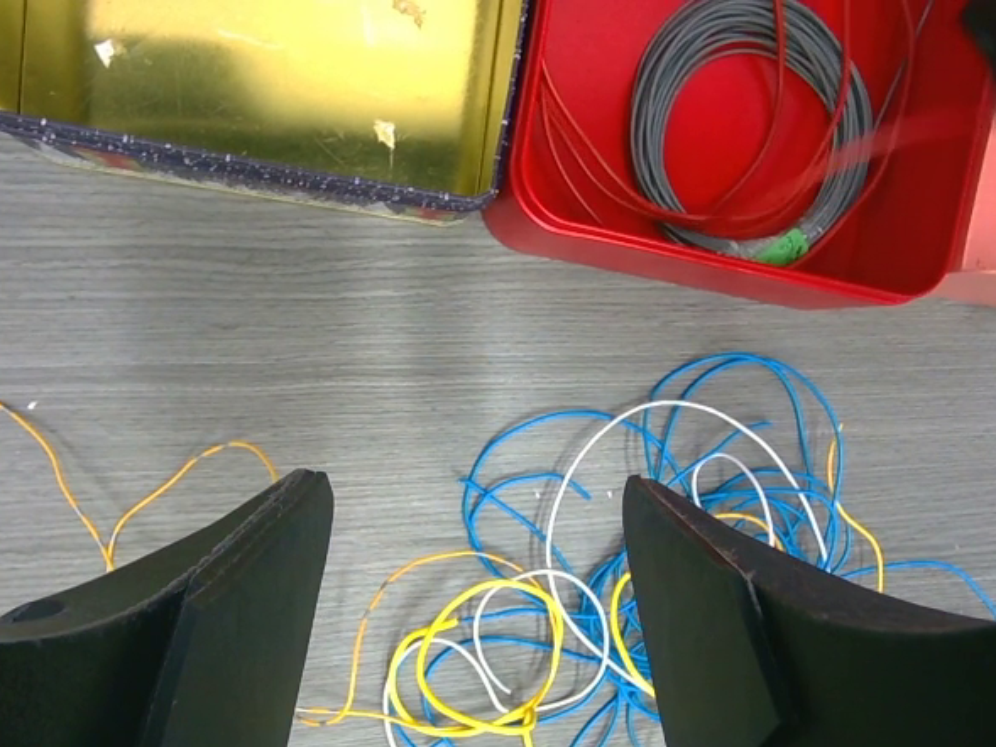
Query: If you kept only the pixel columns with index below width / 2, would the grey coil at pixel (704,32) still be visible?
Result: no
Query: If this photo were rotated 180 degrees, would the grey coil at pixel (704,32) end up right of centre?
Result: no
